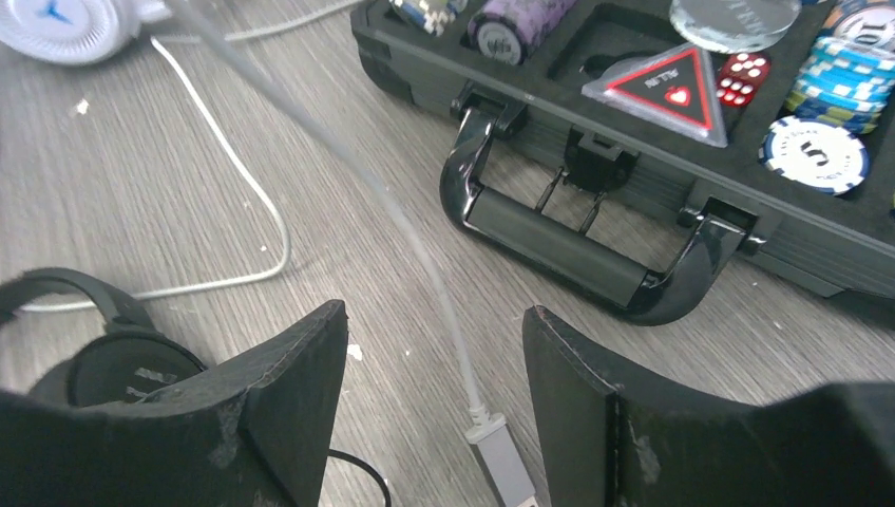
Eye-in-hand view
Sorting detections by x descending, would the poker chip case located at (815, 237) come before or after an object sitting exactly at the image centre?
before
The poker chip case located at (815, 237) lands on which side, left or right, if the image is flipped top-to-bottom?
right
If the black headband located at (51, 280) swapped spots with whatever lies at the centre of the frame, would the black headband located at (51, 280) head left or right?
right
